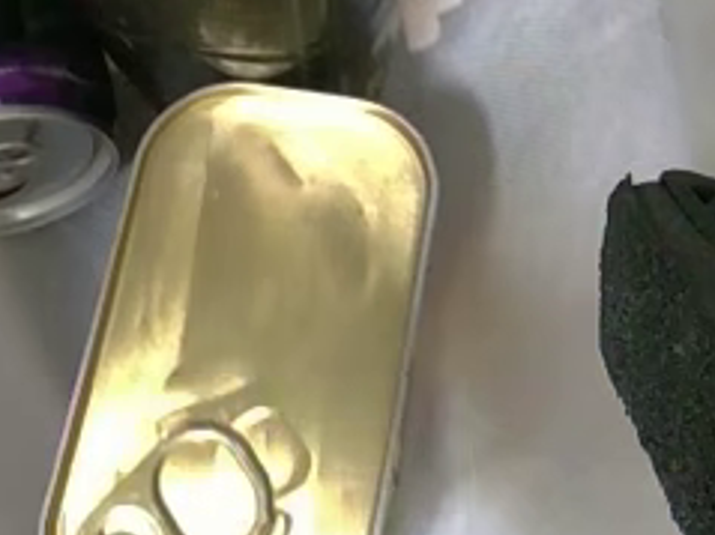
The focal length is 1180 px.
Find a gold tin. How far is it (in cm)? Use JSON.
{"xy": [228, 458], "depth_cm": 19.3}
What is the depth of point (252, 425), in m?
0.194
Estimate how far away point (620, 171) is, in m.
0.260
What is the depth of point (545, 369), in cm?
24.4
